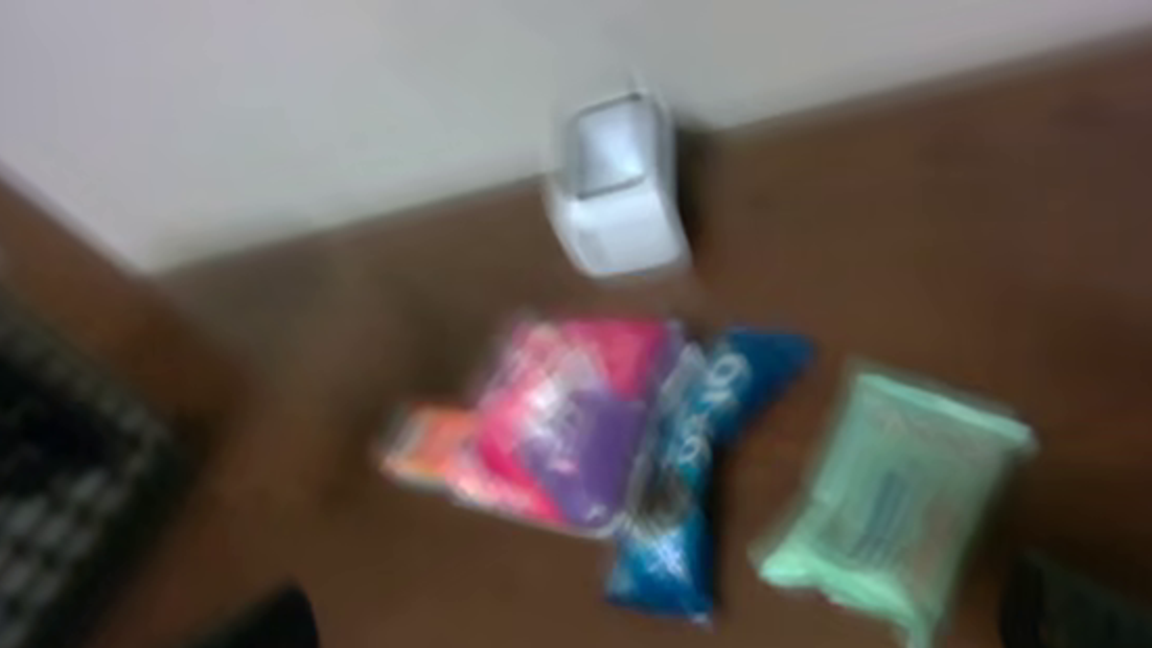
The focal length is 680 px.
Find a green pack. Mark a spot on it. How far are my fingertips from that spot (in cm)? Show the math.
Where the fingertips would meet: at (638, 622), depth ~ 9.5 cm
Green pack: at (870, 544), depth ~ 30.7 cm
Forward = object depth - fingertip depth = 30.7 - 9.5 = 21.2 cm
Right of the fingertips ~ 10.5 cm
Down from the fingertips ~ 4.3 cm
Straight-line distance = sqrt(forward**2 + right**2 + down**2) = sqrt(21.2**2 + 10.5**2 + 4.3**2) = 24.0 cm
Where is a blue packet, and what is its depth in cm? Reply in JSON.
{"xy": [732, 385], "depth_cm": 38.9}
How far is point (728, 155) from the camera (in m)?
0.582
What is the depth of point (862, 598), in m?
0.301
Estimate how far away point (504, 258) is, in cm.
62.1
